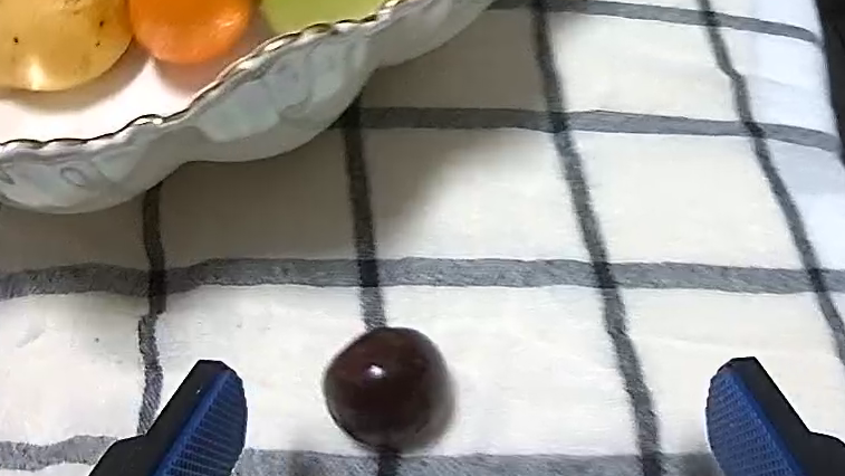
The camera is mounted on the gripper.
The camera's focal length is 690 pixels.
- Determine the physical width of the dark cherry at pixel column 386, row 379. In cm, please.
= 2.6
